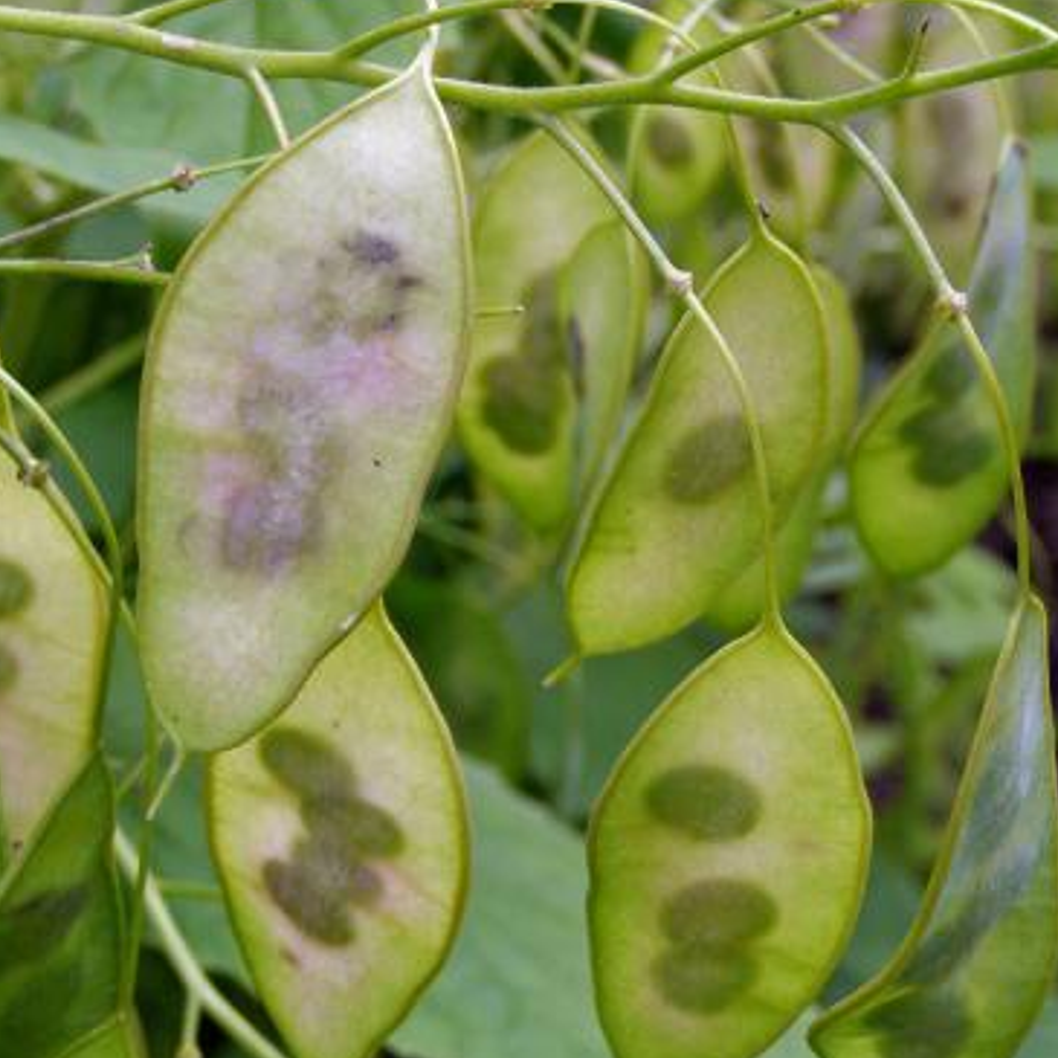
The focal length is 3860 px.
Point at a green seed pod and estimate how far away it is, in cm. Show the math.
Pixel: (297, 410)
Edges: (192, 746), (407, 73)
Size in pixels = √((407 − 192)² + (746 − 73)²) = 707 px
True size ≈ 5.3 cm
Distance = focal length × true size / size in pixels = 3860 × 5.3 / 707 = 28.9 cm
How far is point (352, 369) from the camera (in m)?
0.291
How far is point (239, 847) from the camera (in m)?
0.331
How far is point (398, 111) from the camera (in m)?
0.293
